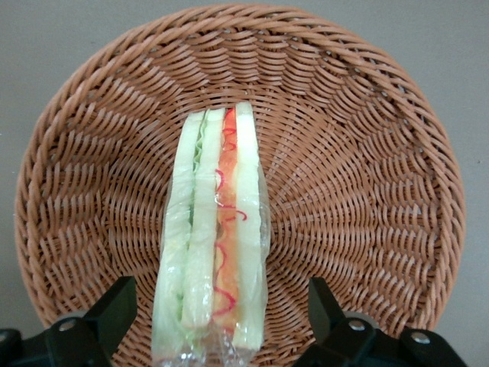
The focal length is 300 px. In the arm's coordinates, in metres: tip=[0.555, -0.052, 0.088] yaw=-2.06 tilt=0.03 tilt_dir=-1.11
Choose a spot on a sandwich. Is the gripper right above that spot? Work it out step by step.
Sandwich: at (218, 228)
Spot straight below the gripper: (224, 282)
Error right in the picture: about -0.001 m
Error up in the picture: about 0.034 m
Picture right, in the arm's axes = (cos(yaw), sin(yaw)) = (cos(-2.06), sin(-2.06)) = (-0.470, -0.883)
Picture up, in the arm's axes = (-sin(yaw), cos(yaw)) = (0.883, -0.470)
Move = error right * picture right + error up * picture up = -0.001 * (-0.470, -0.883) + 0.034 * (0.883, -0.470) = (0.030, -0.015) m
Target = tip + move = (0.555, -0.052) + (0.030, -0.015) = (0.585, -0.067) m
Length of the move = sqrt(0.030^2 + (-0.015)^2) = 0.034 m
Lined up (within 0.02 m)? 0.034 >= 0.02, so no
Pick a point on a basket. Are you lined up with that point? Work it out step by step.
Basket: at (367, 169)
Spot straight below the gripper: (224, 282)
Error right in the picture: about 0.109 m
Error up in the picture: about 0.055 m
Picture right, in the arm's axes = (cos(yaw), sin(yaw)) = (cos(-2.06), sin(-2.06)) = (-0.470, -0.883)
Picture up, in the arm's axes = (-sin(yaw), cos(yaw)) = (0.883, -0.470)
Move = error right * picture right + error up * picture up = 0.109 * (-0.470, -0.883) + 0.055 * (0.883, -0.470) = (-0.003, -0.122) m
Target = tip + move = (0.555, -0.052) + (-0.003, -0.122) = (0.552, -0.174) m
Length of the move = sqrt((-0.003)^2 + (-0.122)^2) = 0.122 m
Lined up (within 0.02 m)? 0.122 >= 0.02, so no
